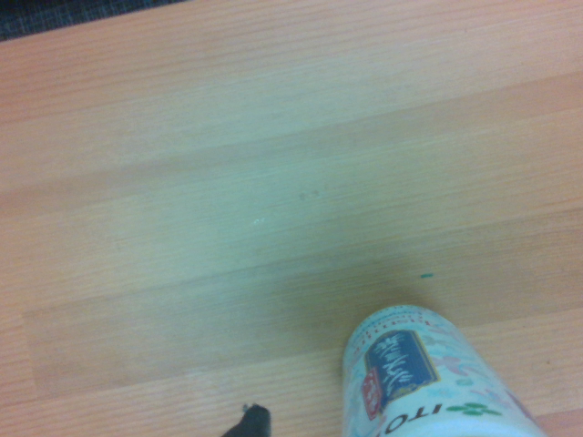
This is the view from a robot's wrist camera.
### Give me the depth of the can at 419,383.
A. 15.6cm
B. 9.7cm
A.

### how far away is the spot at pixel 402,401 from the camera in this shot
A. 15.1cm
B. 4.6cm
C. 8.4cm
A.

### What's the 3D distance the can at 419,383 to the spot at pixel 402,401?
0.9cm

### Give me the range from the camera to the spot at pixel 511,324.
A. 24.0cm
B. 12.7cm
A.

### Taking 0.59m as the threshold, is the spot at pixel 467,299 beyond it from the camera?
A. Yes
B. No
B.

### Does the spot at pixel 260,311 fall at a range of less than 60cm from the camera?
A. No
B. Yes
B.

